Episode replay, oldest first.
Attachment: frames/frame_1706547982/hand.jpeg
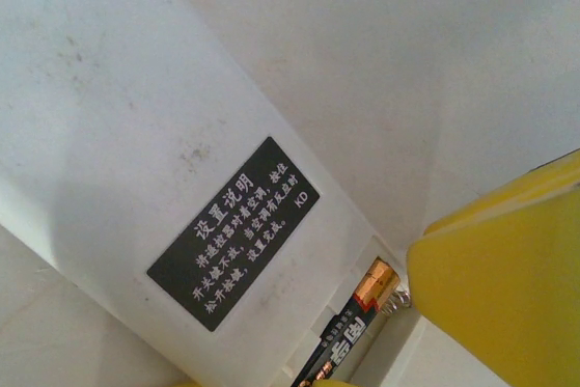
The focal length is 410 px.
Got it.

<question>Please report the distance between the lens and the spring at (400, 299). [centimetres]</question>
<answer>10.6cm</answer>
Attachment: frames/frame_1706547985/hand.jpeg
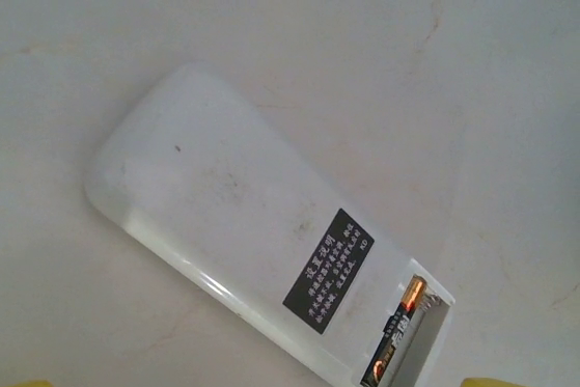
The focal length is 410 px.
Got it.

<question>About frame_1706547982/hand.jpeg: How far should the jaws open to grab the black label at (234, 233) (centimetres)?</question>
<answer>1.7cm</answer>
